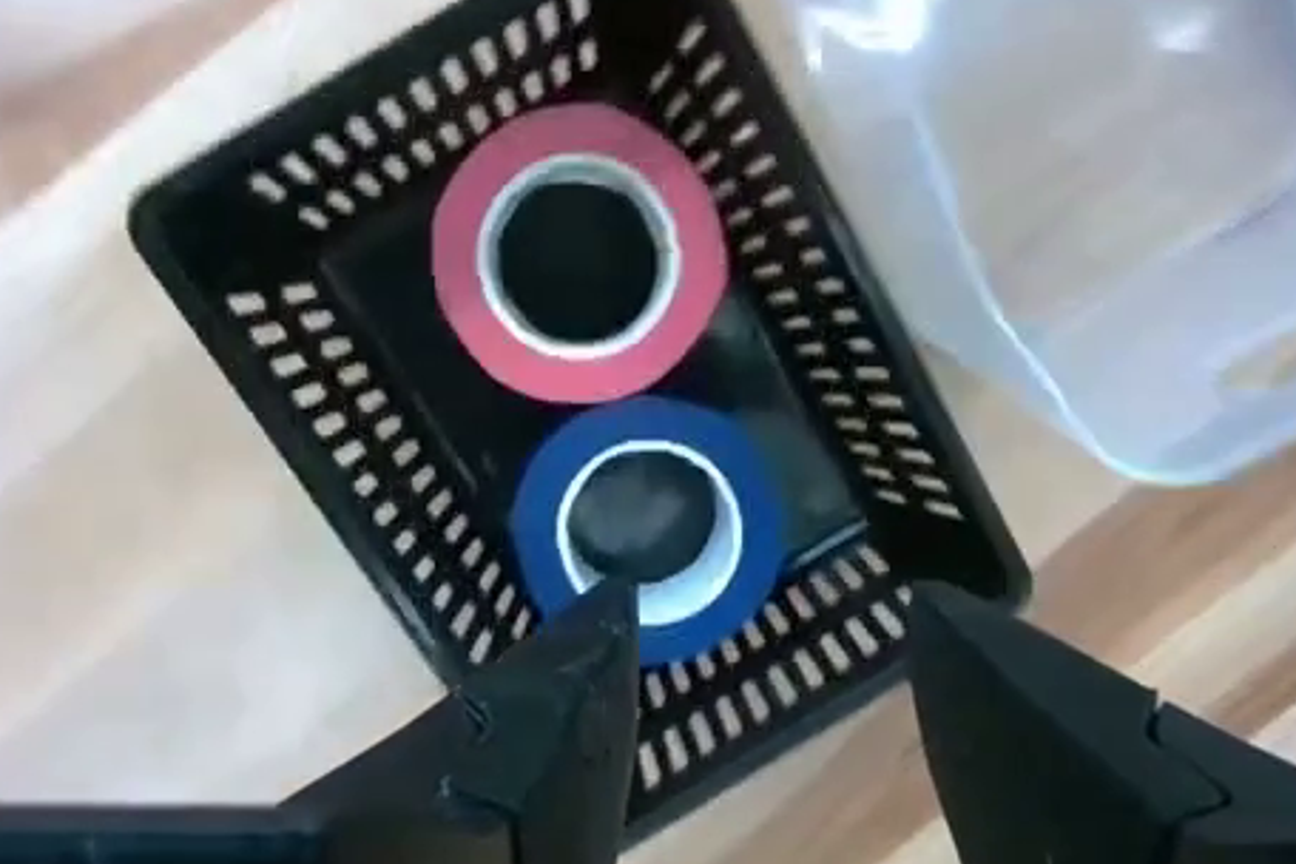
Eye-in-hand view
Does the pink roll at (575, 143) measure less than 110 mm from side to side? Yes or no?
yes

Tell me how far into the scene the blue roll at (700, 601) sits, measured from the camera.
about 217 mm

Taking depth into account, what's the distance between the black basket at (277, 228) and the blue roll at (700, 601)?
about 122 mm

